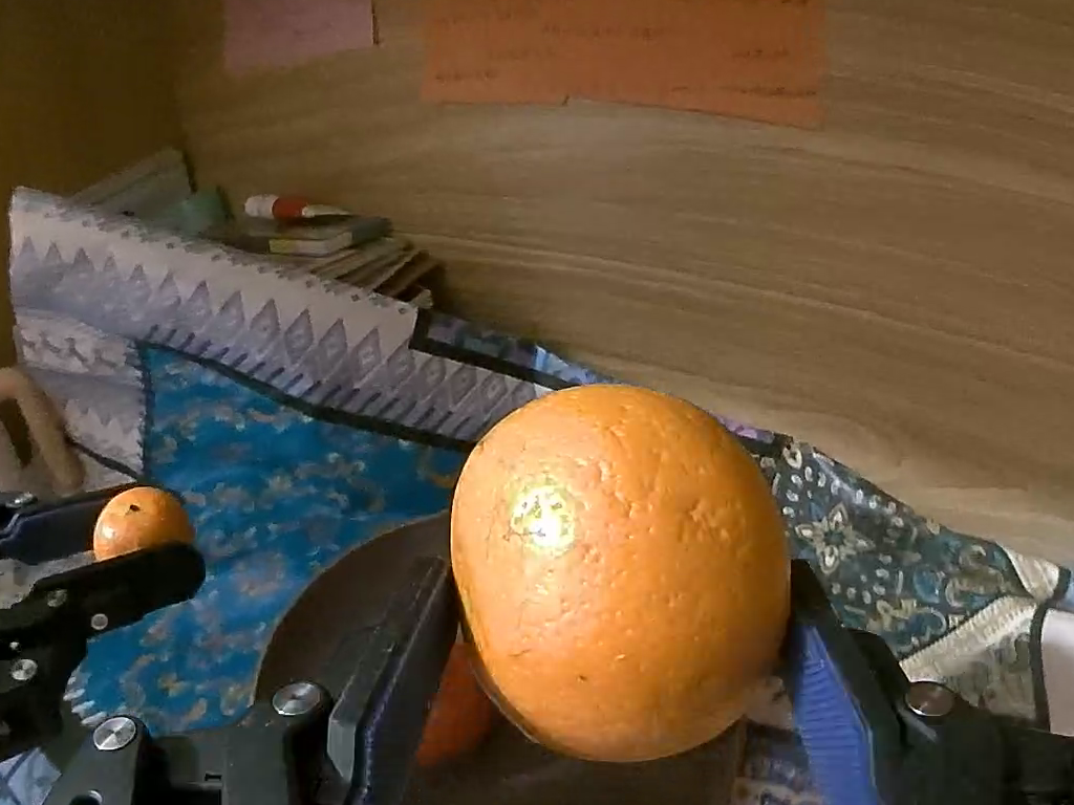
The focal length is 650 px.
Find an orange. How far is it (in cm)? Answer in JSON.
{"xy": [616, 536], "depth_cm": 8.5}
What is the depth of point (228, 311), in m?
0.258
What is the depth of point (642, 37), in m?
0.244
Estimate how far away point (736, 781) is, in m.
0.215
